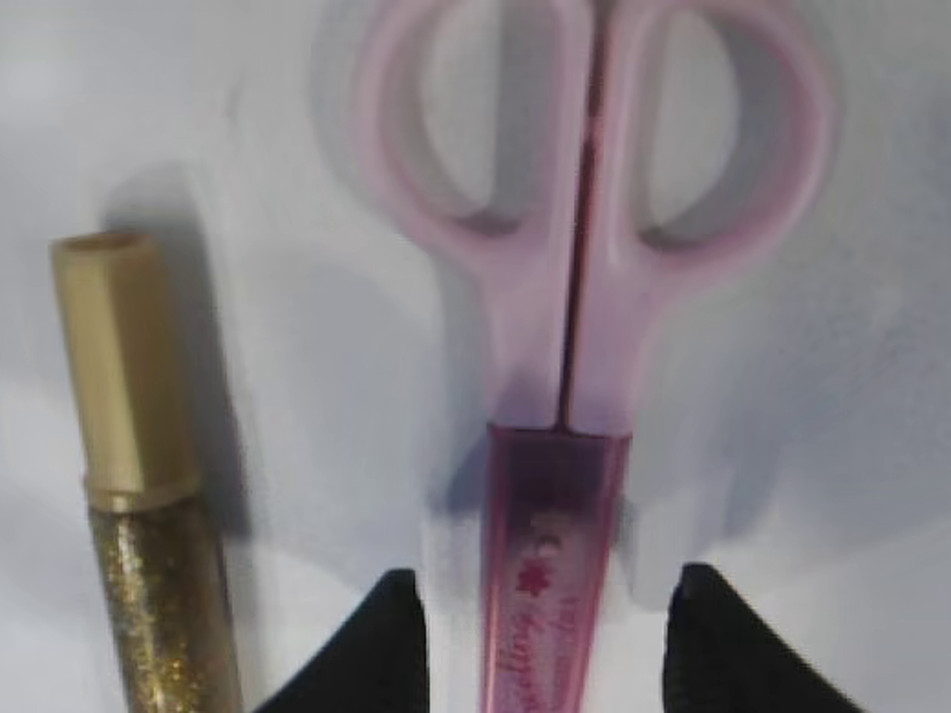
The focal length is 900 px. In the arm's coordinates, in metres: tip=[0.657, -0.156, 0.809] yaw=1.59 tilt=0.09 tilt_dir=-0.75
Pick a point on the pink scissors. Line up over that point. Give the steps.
Pink scissors: pixel (571, 441)
Spot straight below the gripper: (540, 587)
Error right in the image ≈ 0.003 m
Error up in the image ≈ 0.022 m
Image right, in the arm's axes = (cos(yaw), sin(yaw)) = (cos(1.59), sin(1.59)) = (-0.019, 1.000)
Image up, in the arm's axes = (-sin(yaw), cos(yaw)) = (-1.000, -0.019)
Move = error right × image right + error up × image up = 0.003 × (-0.019, 1.000) + 0.022 × (-1.000, -0.019) = (-0.022, 0.003) m
New position = tip + move = (0.657, -0.156) + (-0.022, 0.003) = (0.635, -0.153) m
Length of the move = √((-0.022)² + 0.003²) = 0.022 m
Lined up before the move (within 0.02 m)? 0.022 ≥ 0.02, so no
